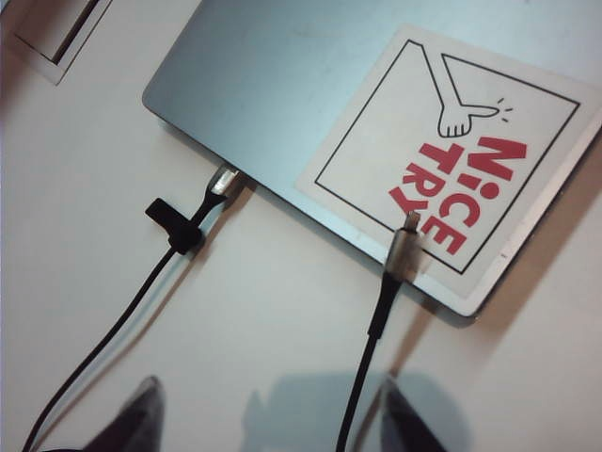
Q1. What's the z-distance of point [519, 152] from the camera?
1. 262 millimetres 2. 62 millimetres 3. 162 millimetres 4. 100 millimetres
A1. 3

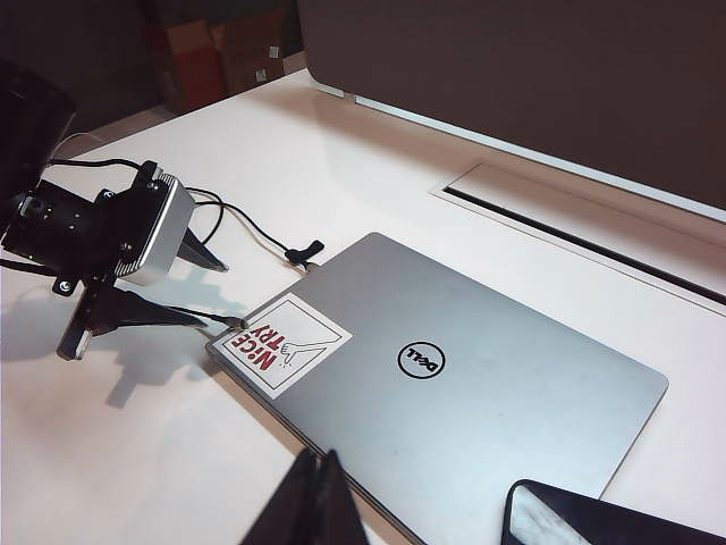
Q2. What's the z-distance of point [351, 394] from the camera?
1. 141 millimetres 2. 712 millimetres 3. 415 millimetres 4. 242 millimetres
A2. 3

